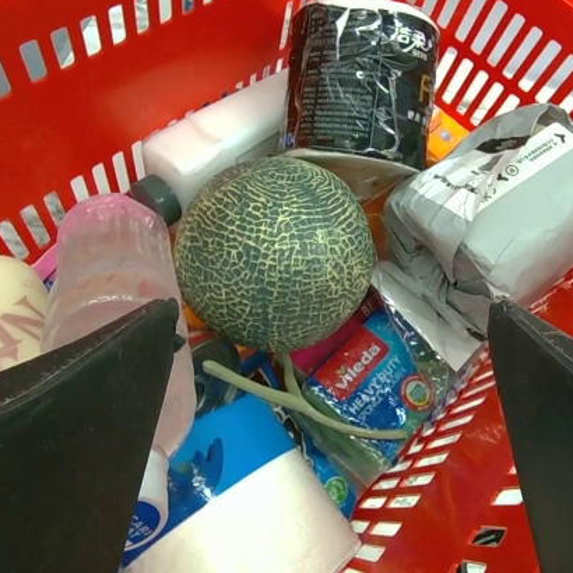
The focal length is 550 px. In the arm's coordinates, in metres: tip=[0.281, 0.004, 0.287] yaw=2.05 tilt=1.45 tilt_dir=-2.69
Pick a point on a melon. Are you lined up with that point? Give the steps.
Melon: pixel (274, 250)
Where the gripper would land, going straight down: (254, 446)
Error right in the image ≈ -0.005 m, after correcting for the viewing angle (in raw pixels, the point is right of the landing spot)
Error up in the image ≈ 0.086 m
Image right, in the arm's axes = (cos(yaw), sin(yaw)) = (cos(2.05), sin(2.05)) = (-0.461, 0.887)
Image up, in the arm's axes = (-sin(yaw), cos(yaw)) = (-0.887, -0.461)
Move = error right × image right + error up × image up = -0.005 × (-0.461, 0.887) + 0.086 × (-0.887, -0.461) = (-0.074, -0.044) m
Goal = tip + move = (0.281, 0.004) + (-0.074, -0.044) = (0.207, -0.040) m
Length of the move = √((-0.074)² + (-0.044)²) = 0.086 m
Lined up (within 0.02 m)? 0.086 ≥ 0.02, so no
